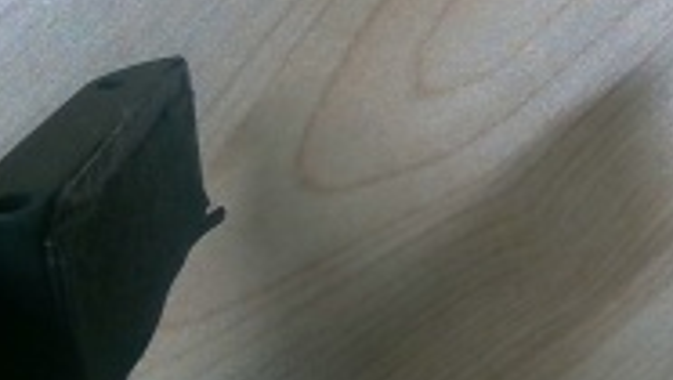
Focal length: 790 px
Work out how far the surface at (x=121, y=197) is from the camera's viewpoint. Measure in inches. Answer: 3.2 inches
Distance from camera to the surface at (x=490, y=41): does it exceed 8.1 inches? Answer: no
Find which of the surface at (x=388, y=66) and the surface at (x=117, y=117) lies farther from the camera. Answer: the surface at (x=388, y=66)
Quick sanity check: the surface at (x=519, y=59) more than 2.3 inches out from the camera? Answer: yes
Does the surface at (x=128, y=211) appear closer to the camera than the surface at (x=1, y=19) in this picture? Answer: yes
need distance the surface at (x=121, y=197) to the surface at (x=1, y=19)
Measure in inches. Answer: 2.0 inches
dist the surface at (x=117, y=117) to the surface at (x=128, y=211), in inches? Answer: 0.4 inches
